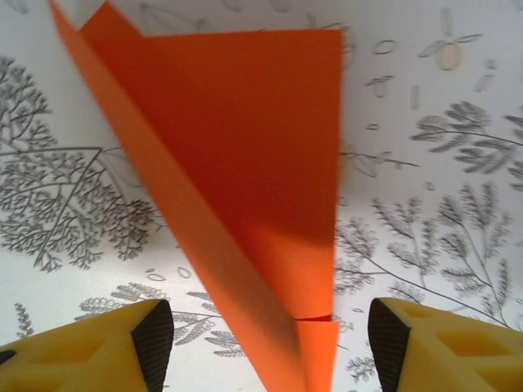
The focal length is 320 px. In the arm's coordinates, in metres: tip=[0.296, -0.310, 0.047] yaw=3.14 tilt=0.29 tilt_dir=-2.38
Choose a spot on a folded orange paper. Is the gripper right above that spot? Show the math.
Folded orange paper: at (245, 147)
Spot straight below the gripper: (255, 272)
Offset right in the image ≈ -0.002 m
Offset up in the image ≈ 0.046 m
Image right, in the arm's axes = (cos(yaw), sin(yaw)) = (cos(3.14), sin(3.14)) = (-1.000, 0.002)
Image up, in the arm's axes = (-sin(yaw), cos(yaw)) = (-0.002, -1.000)
Move = offset right × image right + offset up × image up = -0.002 × (-1.000, 0.002) + 0.046 × (-0.002, -1.000) = (0.002, -0.046) m
Goal = tip + move = (0.296, -0.310) + (0.002, -0.046) = (0.298, -0.356) m
Distance to move = √(0.002² + (-0.046)²) = 0.046 m
Lined up (within 0.02 m)? 0.046 ≥ 0.02, so no
